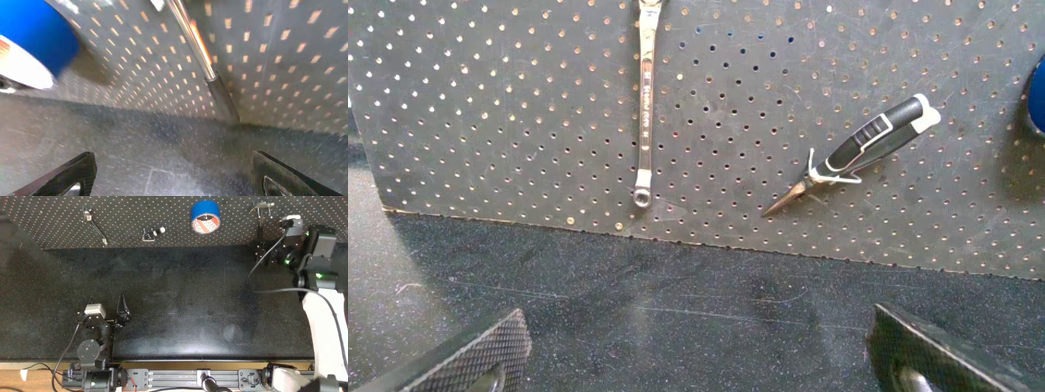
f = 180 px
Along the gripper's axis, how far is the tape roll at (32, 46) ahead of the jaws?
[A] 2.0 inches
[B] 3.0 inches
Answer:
B
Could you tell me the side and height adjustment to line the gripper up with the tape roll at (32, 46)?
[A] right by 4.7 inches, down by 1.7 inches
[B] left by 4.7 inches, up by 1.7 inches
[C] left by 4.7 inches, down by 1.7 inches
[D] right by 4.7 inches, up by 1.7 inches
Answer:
B
